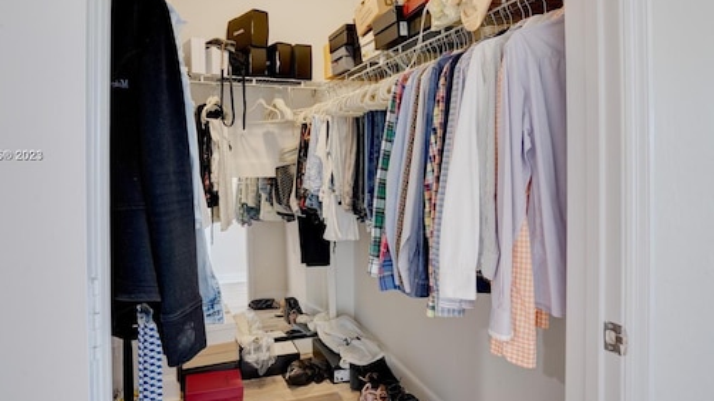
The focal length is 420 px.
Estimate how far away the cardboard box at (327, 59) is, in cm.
262.3
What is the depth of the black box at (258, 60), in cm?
255.9
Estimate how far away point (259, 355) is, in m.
2.518
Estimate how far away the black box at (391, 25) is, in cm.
182.6
